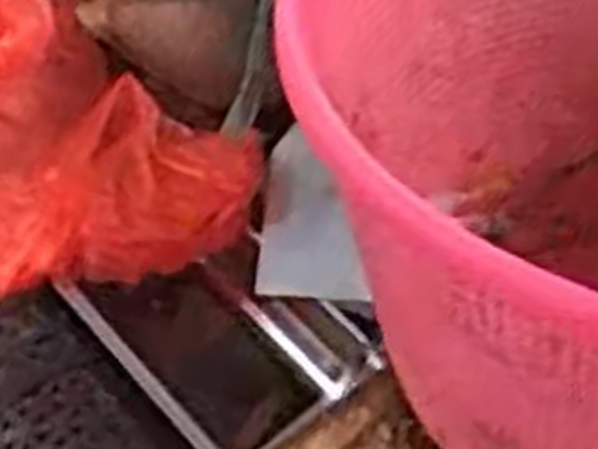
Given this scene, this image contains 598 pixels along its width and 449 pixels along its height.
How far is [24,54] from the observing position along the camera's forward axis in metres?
0.74

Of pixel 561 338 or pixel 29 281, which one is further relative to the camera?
pixel 29 281

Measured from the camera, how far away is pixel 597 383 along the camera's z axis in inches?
12.16

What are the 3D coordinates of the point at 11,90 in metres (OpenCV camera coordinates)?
(-0.161, -0.075, 0.750)

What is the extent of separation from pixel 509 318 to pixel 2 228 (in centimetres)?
46.0

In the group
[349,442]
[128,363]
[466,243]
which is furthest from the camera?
[128,363]

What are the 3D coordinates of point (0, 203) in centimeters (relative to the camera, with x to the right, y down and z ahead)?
(-16.0, -1.1, 72.2)

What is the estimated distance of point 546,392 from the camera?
32.7 centimetres

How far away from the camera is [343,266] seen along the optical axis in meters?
0.69

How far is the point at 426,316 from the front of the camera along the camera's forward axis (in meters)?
0.33

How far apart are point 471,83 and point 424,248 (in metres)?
0.18

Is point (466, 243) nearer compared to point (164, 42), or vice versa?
point (466, 243)

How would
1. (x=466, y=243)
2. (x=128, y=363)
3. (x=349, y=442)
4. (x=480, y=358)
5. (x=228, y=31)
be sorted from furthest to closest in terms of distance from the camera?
(x=228, y=31)
(x=128, y=363)
(x=349, y=442)
(x=480, y=358)
(x=466, y=243)

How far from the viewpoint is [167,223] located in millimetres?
711

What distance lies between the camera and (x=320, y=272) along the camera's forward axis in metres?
0.69

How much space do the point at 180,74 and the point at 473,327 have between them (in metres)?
0.49

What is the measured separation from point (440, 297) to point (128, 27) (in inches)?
19.79

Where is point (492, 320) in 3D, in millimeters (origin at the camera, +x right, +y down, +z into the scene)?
(43, 21, 311)

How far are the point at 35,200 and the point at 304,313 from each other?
0.16 m

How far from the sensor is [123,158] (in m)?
0.73

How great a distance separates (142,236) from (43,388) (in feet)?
0.32

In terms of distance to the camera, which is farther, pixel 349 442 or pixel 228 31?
pixel 228 31

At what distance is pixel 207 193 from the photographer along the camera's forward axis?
28.23 inches
